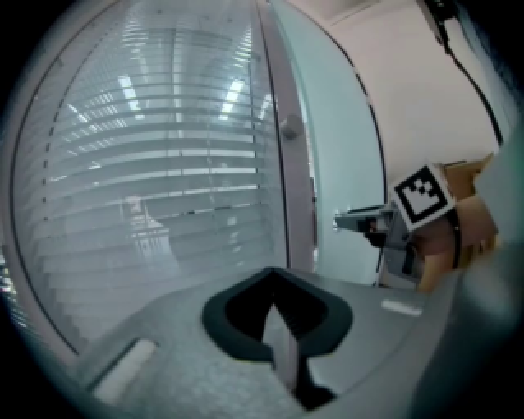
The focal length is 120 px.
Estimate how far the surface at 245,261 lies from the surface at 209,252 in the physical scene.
4.7 centimeters
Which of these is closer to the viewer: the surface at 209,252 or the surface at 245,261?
the surface at 209,252
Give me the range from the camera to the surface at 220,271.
13.7 centimeters
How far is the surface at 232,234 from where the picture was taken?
13.5 centimeters
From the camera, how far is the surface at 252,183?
14.3 centimeters
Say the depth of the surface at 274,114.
13.9 centimeters
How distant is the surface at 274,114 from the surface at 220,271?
21.3 centimeters
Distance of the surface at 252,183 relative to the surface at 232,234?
6.4 centimeters
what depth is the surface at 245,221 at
14.2 centimeters
